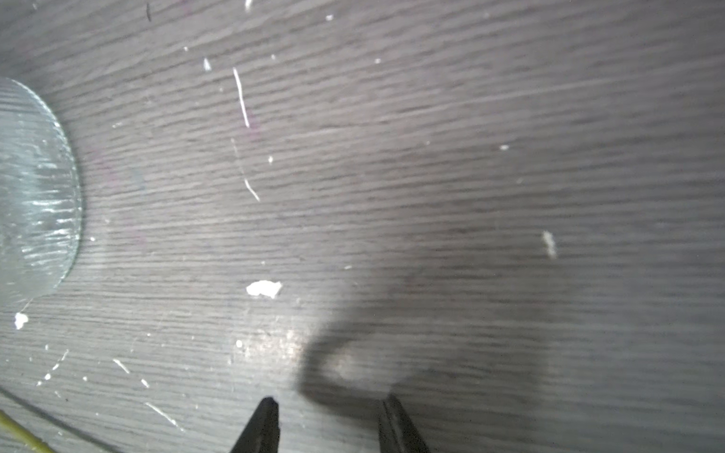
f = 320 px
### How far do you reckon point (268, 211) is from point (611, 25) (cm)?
The distance from point (268, 211) to point (611, 25) is 9 cm.

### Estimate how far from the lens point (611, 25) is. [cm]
Point (611, 25) is at a depth of 7 cm.

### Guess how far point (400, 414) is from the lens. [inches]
In this image, the depth of point (400, 414) is roughly 3 in.

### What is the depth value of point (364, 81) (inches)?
Seen from the camera, point (364, 81) lies at a depth of 3 in.

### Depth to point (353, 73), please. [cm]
Along the camera's viewing axis, point (353, 73) is 9 cm out.

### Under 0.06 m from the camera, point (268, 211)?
nope

